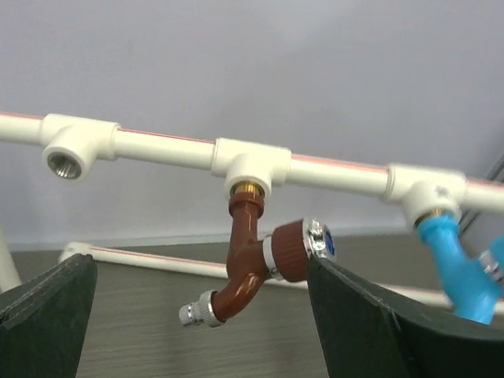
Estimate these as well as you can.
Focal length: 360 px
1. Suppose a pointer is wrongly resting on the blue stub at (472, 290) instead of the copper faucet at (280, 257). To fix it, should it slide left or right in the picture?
left
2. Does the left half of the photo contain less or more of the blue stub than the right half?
less
